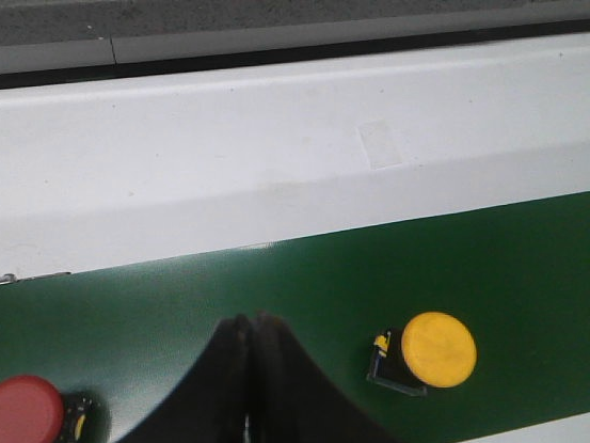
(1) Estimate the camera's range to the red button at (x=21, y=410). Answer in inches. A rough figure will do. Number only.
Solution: 10
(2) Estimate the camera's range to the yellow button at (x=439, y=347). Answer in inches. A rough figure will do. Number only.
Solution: 11
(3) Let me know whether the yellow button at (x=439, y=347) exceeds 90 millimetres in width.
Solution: No.
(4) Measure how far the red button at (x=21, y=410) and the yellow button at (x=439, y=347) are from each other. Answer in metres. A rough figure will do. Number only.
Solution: 0.21
